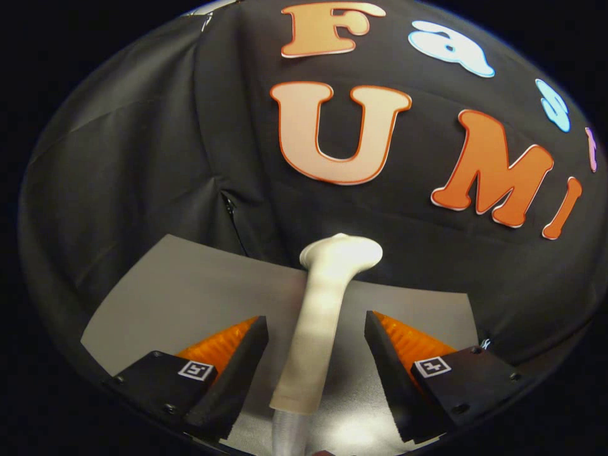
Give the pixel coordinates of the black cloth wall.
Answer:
(147, 159)

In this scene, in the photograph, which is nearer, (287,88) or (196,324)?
(196,324)

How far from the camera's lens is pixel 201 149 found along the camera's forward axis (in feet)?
1.800

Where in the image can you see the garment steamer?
(321, 316)

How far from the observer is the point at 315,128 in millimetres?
465

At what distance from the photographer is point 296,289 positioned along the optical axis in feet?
0.851

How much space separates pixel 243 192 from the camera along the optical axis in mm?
662

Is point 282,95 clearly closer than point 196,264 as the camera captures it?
No

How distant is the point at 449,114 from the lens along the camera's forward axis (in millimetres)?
322

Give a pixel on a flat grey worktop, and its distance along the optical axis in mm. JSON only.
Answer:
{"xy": [184, 285], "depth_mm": 252}

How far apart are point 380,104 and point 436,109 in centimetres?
13.7

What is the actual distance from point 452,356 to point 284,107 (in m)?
0.587

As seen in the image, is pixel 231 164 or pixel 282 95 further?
pixel 231 164

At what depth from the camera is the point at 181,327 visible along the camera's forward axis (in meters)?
0.192

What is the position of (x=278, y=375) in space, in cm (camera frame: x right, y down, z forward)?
(-2.8, 16.7, 15.5)

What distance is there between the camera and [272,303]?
0.779ft

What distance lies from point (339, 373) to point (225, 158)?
658 millimetres

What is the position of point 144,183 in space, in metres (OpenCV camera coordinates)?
(-0.422, -0.137, 0.415)

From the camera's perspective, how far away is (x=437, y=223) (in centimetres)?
53.3

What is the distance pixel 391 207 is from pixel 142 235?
2.327ft
